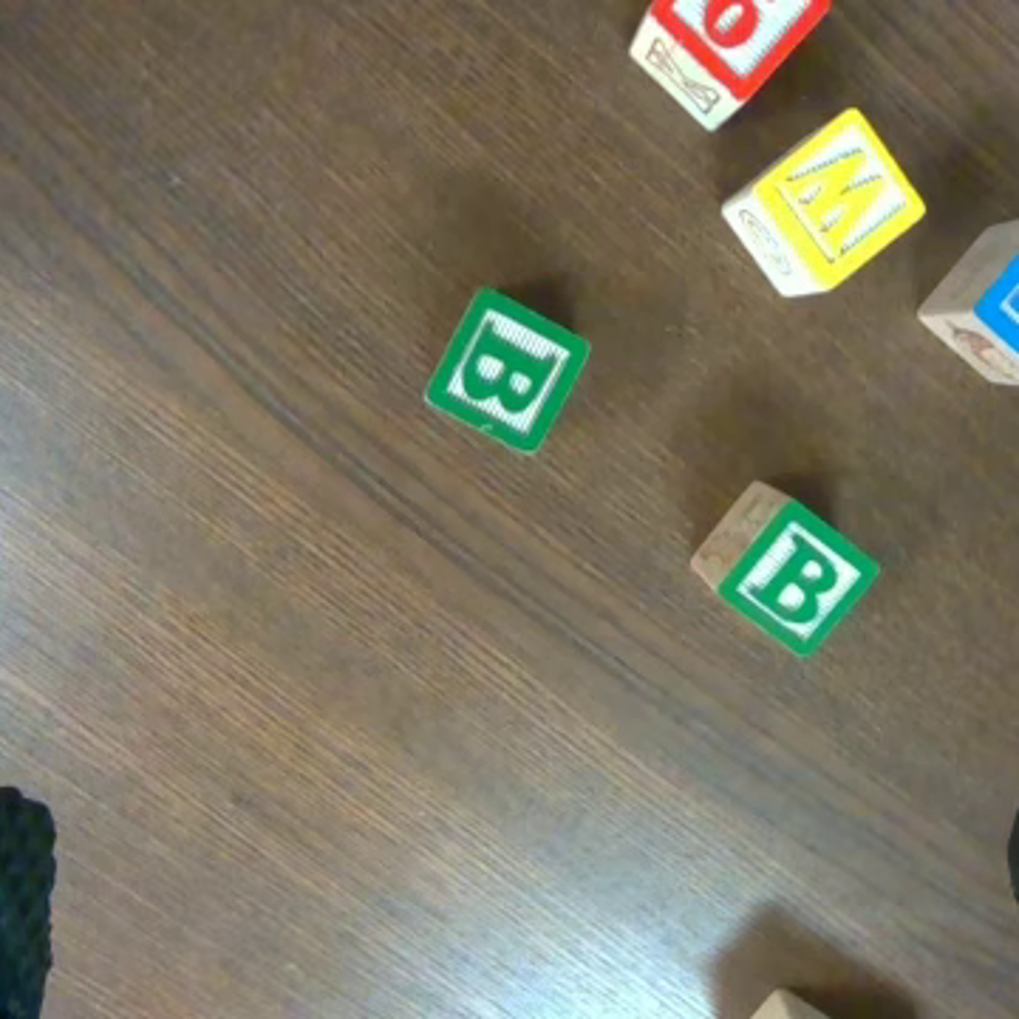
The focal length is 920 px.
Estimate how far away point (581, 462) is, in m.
0.249
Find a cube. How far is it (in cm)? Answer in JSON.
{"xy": [827, 208], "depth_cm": 20.8}
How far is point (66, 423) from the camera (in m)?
0.247
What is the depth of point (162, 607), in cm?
25.7
